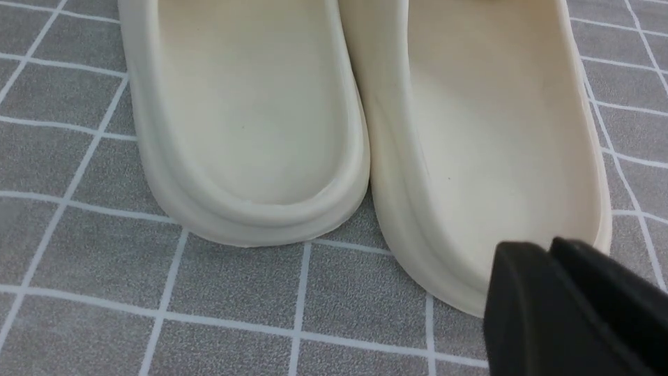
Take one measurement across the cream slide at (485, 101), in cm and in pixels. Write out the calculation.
Physical span ≈ 9.4 cm
Edge pixels: (368, 126), (583, 81)
Apparent span = √((583 - 368)² + (126 - 81)²) = 220 px
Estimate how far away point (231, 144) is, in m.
0.25
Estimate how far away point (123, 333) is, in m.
0.21
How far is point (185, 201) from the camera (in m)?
0.23
